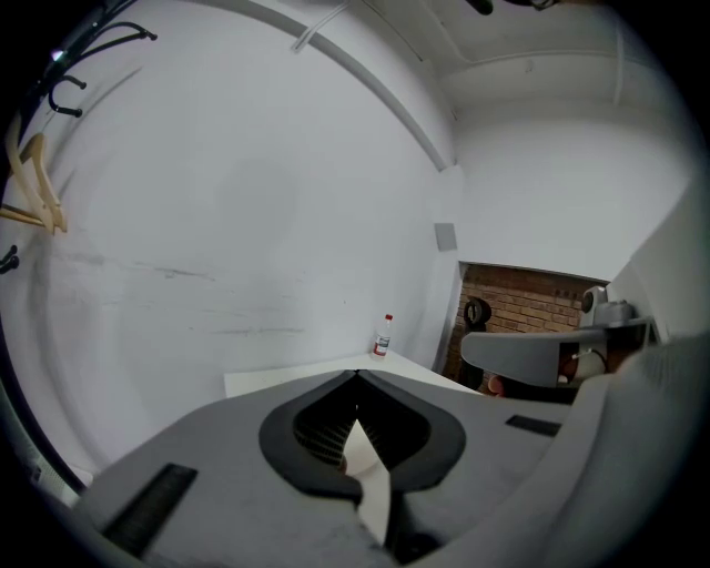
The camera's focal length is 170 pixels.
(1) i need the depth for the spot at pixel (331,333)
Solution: 0.677 meters
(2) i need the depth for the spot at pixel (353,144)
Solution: 0.622 meters
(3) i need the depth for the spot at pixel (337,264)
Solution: 0.662 meters
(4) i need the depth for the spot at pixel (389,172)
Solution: 0.798 meters
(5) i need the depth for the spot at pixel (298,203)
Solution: 0.523 meters
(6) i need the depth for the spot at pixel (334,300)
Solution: 0.672 meters
